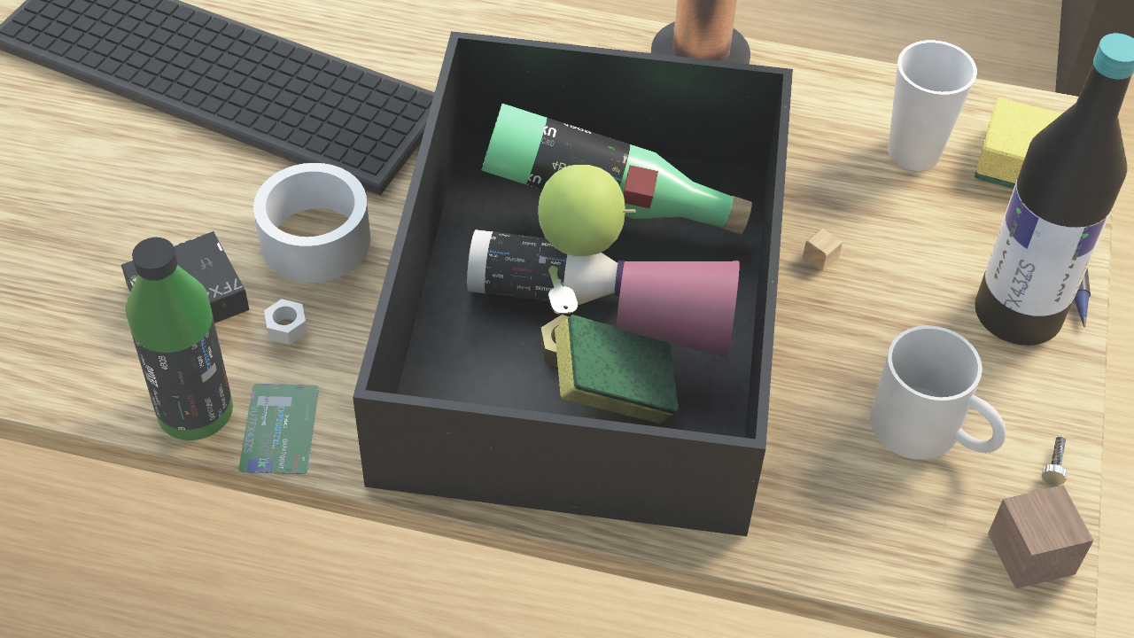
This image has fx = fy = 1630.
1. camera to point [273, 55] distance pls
about 155 centimetres
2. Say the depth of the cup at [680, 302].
about 127 centimetres
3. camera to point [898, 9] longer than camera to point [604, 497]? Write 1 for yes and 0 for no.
1
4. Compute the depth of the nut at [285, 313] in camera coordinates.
about 137 centimetres
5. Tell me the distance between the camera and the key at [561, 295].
about 134 centimetres
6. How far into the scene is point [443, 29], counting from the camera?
about 161 centimetres
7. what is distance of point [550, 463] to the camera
about 121 centimetres
